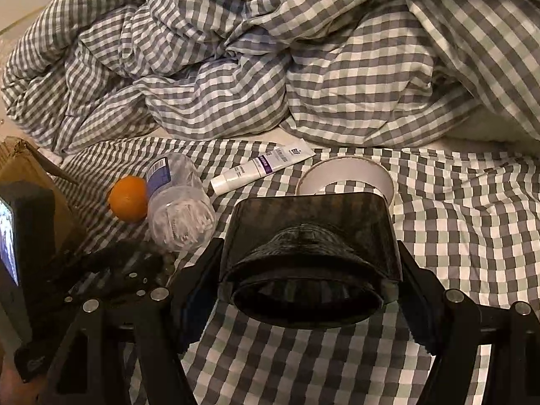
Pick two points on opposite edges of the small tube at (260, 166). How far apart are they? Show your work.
True size ≈ 11.6 cm
Opposite edges: (212, 187), (308, 146)
Size in the image = sqrt((308 - 212)^2 + (187 - 146)^2) = 104 px
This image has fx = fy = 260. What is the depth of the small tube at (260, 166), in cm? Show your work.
Depth = focal length * true size / size in the image = 260 * 11.6 / 104 = 29.0 cm
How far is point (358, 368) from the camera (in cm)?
13.1
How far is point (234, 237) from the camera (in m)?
0.094
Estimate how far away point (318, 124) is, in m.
0.297
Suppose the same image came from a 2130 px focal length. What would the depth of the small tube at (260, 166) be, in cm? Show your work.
Depth = focal length * true size / size in the image = 2130 * 11.6 / 104 = 237.6 cm
